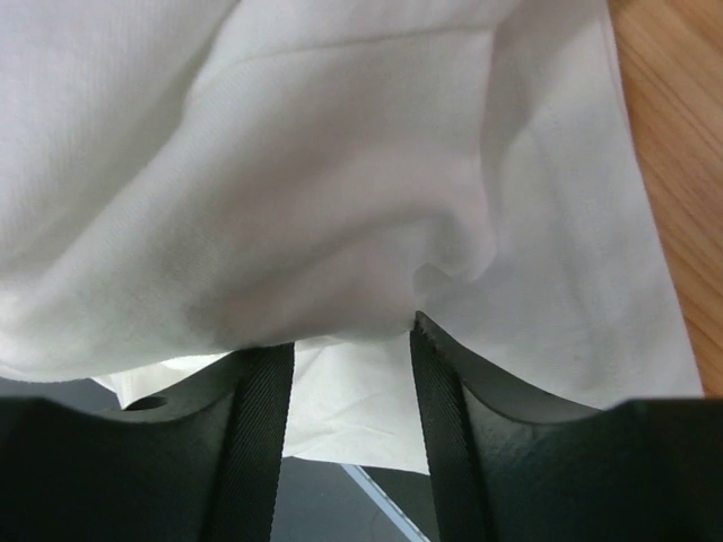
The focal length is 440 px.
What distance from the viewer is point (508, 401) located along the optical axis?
7.8cm

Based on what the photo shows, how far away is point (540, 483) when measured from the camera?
52 millimetres

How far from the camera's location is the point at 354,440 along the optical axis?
189mm

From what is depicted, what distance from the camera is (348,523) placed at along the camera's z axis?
0.717 ft

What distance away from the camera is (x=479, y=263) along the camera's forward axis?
0.137 metres

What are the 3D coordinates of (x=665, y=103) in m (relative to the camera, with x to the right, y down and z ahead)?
(0.076, -0.041, 0.106)

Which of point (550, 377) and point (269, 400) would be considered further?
point (550, 377)

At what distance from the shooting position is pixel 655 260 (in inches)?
4.68

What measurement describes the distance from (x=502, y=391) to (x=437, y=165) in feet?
0.182

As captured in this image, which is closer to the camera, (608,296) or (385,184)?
(385,184)

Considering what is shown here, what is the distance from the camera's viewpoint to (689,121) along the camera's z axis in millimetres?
105

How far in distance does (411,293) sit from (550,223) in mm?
46

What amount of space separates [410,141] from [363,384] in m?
0.106

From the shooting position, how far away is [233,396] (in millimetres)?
81

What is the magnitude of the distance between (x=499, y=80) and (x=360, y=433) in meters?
0.144

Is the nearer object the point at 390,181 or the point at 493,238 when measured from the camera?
the point at 390,181

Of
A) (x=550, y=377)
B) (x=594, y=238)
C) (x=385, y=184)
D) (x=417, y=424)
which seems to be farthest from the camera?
(x=417, y=424)

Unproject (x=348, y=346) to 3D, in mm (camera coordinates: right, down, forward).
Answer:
(-3, 30, 170)

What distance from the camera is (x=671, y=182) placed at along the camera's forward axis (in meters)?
0.111

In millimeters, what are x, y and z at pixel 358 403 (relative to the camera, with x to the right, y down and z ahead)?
(1, 55, 180)

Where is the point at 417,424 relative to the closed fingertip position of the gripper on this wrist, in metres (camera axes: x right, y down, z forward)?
(0.025, 0.040, 0.022)

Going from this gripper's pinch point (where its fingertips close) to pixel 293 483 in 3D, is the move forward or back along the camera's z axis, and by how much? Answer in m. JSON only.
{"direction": "forward", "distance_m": 0.078}

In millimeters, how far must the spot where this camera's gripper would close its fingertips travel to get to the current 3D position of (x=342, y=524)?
131

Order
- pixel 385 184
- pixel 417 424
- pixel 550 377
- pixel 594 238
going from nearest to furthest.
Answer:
1. pixel 385 184
2. pixel 594 238
3. pixel 550 377
4. pixel 417 424

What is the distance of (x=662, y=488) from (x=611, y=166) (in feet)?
0.342

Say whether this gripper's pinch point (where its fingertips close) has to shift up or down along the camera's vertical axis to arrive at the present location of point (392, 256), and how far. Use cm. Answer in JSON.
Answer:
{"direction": "up", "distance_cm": 2.4}
